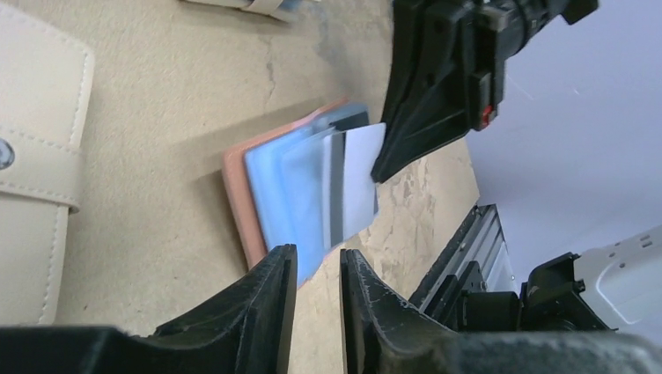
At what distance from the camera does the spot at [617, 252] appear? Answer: 34.9 cm, roughly.
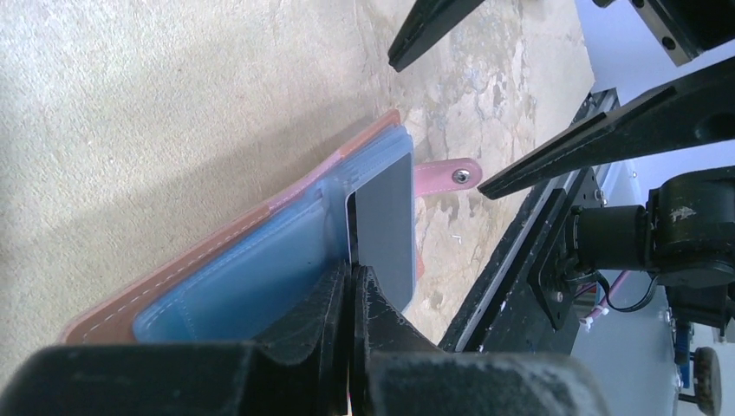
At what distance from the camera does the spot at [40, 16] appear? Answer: 11.8 cm, roughly.
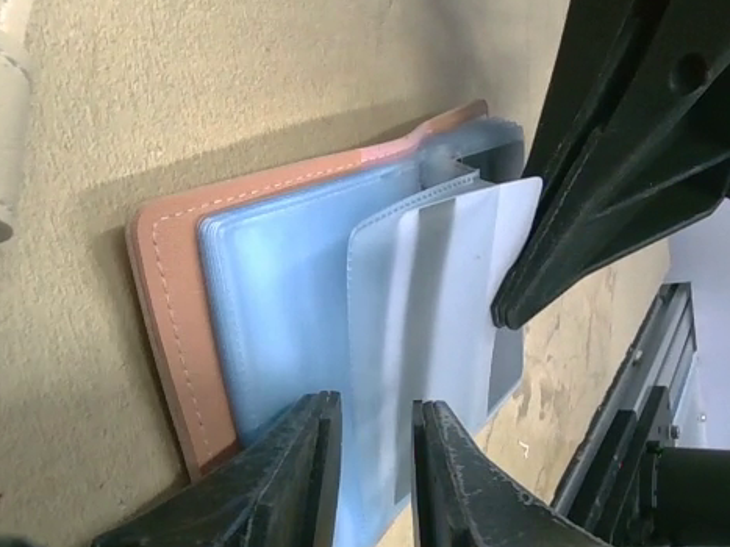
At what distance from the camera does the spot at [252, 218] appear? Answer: 13.1 cm, roughly.
